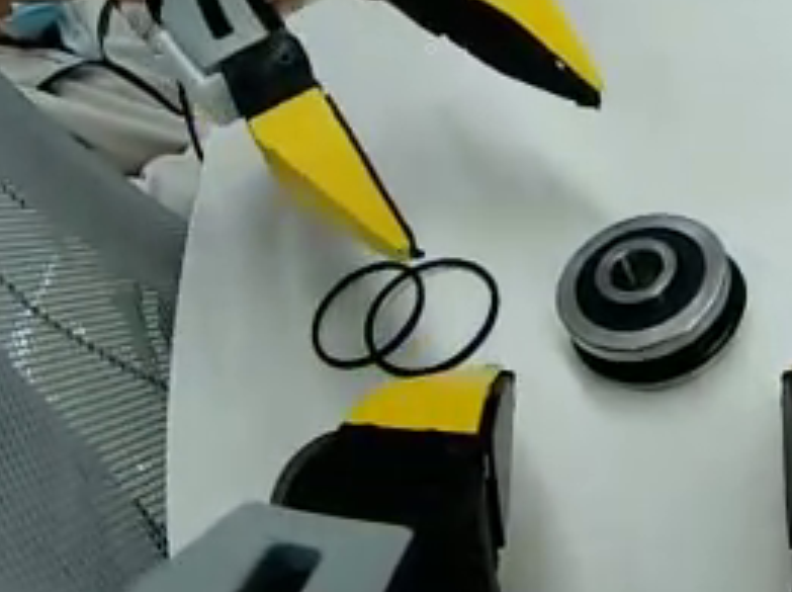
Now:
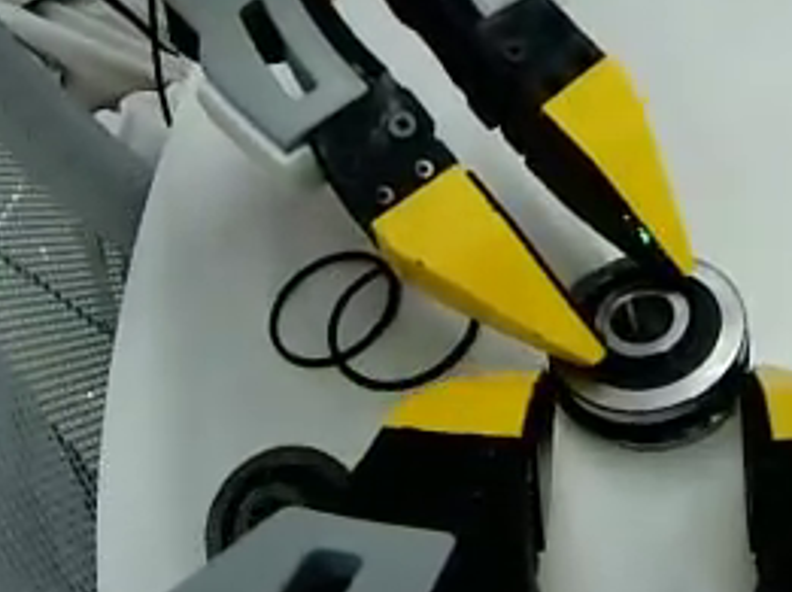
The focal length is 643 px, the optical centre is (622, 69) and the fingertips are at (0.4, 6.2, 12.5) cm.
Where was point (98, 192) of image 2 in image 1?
[136, 252]
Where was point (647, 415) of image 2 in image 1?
[644, 352]
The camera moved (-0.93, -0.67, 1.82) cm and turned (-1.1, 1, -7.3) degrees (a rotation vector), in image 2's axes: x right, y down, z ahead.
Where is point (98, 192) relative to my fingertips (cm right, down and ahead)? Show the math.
Same point in image 1: (136, 252)
Lens distortion: too large to triangulate
Estimated depth: about 21.7 cm
Right of the camera: about -24.0 cm
Down from the camera: about 5.6 cm
Offset = (right, down, depth) - fingertips = (-24.0, 5.6, 21.7) - (0.4, 6.2, 12.5) = (-24.4, -0.6, 9.2) cm
Between the fingers? no
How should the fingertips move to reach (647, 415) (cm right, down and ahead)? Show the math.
Same point in image 1: (644, 352)
Lens distortion: too large to triangulate
Estimated depth: about 10.8 cm
Right of the camera: about 0.5 cm
Down from the camera: about 6.5 cm
Offset = (right, down, depth) - fingertips = (0.5, 6.5, 10.8) - (0.4, 6.2, 12.5) = (0.1, 0.3, -1.7) cm
Between the fingers? yes
